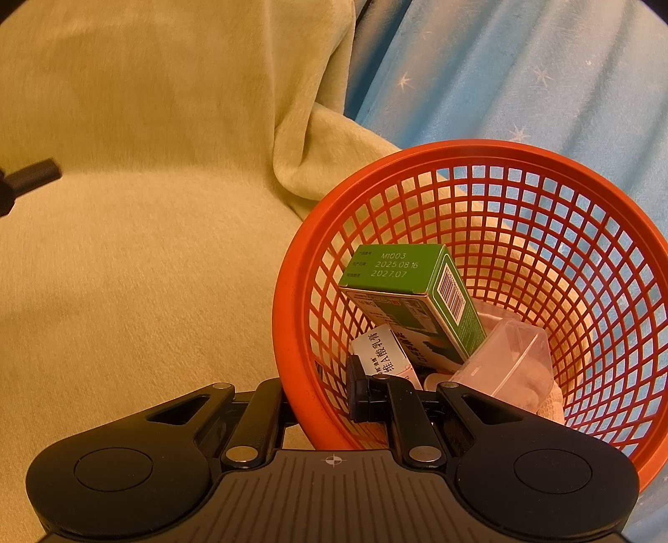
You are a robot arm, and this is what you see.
The spot at (582, 342) appears at a camera distance of seventeen centimetres.
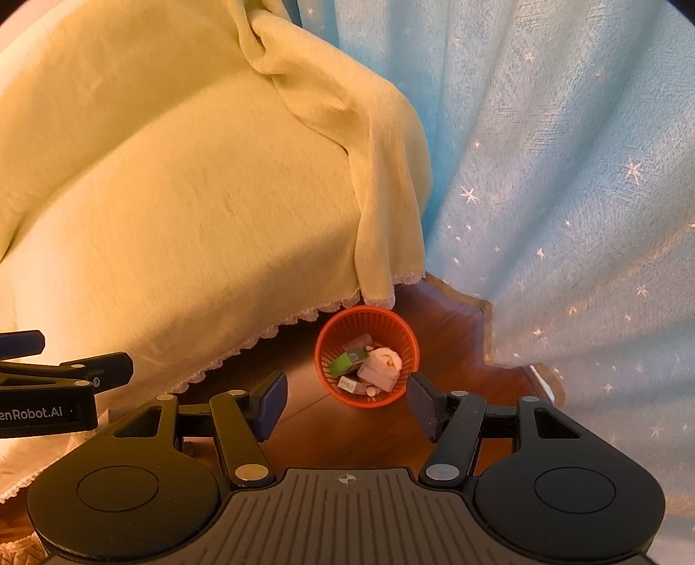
The spot at (451, 69) appears at a camera distance of thirty-two centimetres.
